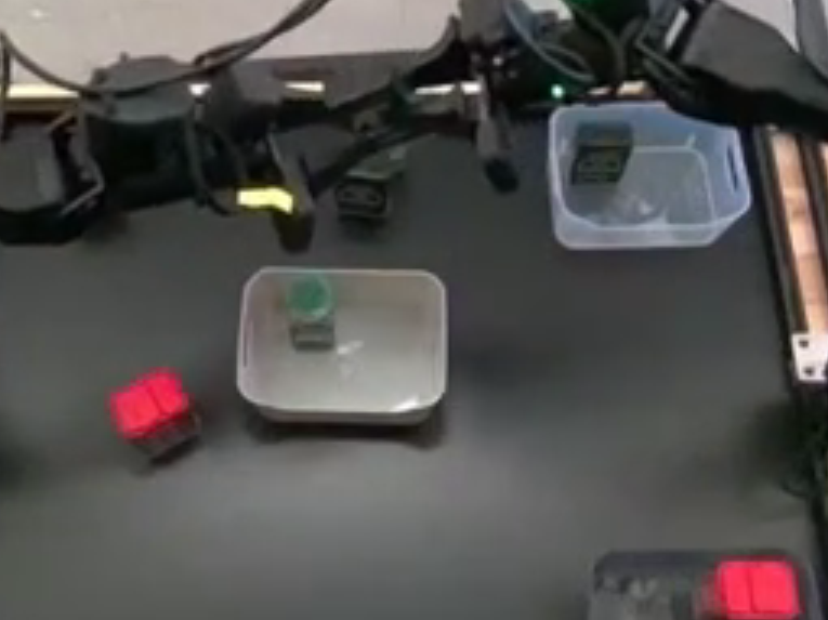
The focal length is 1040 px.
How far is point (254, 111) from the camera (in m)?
0.748
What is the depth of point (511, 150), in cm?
73.1
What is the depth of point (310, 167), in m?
0.781
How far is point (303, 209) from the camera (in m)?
0.759
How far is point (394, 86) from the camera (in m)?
0.824
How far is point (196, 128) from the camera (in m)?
0.788
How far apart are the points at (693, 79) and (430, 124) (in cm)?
19.7
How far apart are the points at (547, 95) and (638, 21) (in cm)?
9.0
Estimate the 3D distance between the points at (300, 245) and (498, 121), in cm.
17.7
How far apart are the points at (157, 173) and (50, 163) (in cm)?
7.7
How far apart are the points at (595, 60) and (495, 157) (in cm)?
10.6
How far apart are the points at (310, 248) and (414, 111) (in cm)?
13.2
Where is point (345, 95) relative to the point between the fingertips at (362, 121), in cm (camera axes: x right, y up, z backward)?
-1.3, 2.2, -0.5
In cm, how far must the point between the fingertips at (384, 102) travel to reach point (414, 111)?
3.5
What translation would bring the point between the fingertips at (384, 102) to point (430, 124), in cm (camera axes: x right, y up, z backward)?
3.4, -2.1, 2.3
